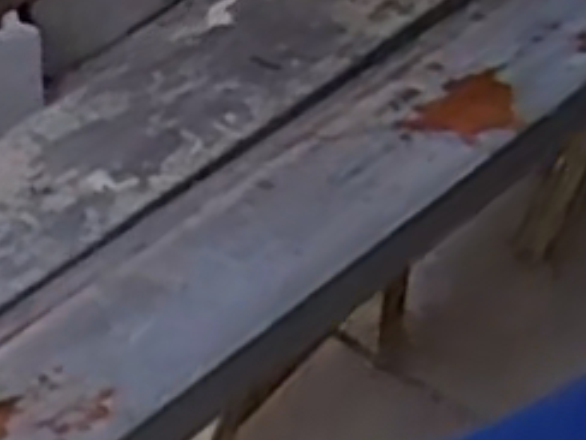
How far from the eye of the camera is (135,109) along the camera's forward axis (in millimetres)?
825

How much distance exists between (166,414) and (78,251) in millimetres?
106

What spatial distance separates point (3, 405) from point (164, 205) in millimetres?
153

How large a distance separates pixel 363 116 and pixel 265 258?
0.127 m

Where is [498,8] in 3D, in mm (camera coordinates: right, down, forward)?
(129, -135, 917)

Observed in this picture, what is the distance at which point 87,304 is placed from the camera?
718 millimetres

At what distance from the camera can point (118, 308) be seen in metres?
0.716

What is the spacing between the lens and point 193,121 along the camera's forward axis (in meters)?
0.824

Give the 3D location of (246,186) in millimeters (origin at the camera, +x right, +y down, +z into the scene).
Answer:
(-26, -19, 781)

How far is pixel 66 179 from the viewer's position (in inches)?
30.61

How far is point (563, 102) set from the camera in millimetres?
869

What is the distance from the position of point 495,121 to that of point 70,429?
1.084 feet

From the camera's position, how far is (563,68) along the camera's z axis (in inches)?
35.08

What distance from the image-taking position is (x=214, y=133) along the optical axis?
0.819 m

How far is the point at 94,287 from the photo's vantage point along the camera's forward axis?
72.5 centimetres

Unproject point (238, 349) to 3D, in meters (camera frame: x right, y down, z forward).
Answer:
(-0.028, 0.065, 0.718)
